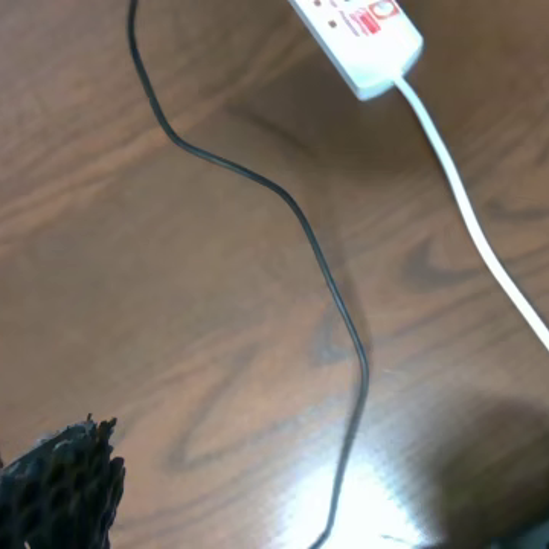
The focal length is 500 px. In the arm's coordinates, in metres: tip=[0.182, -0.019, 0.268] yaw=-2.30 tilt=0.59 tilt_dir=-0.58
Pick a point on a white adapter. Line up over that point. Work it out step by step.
White adapter: pixel (366, 35)
Going straight down, the gripper lands at: (378, 378)
Offset right in the picture: about -0.007 m
Offset up in the picture: about 0.257 m
Picture right, in the arm's axes = (cos(yaw), sin(yaw)) = (cos(-2.30), sin(-2.30)) = (-0.666, -0.746)
Picture up, in the arm's axes = (-sin(yaw), cos(yaw)) = (0.746, -0.666)
Move = offset right * picture right + offset up * picture up = -0.007 * (-0.666, -0.746) + 0.257 * (0.746, -0.666) = (0.196, -0.166) m
New position = tip + move = (0.182, -0.019) + (0.196, -0.166) = (0.378, -0.185) m
Length of the move = sqrt(0.196^2 + (-0.166)^2) = 0.257 m
Lined up already (within 0.02 m)? 0.257 >= 0.02, so no
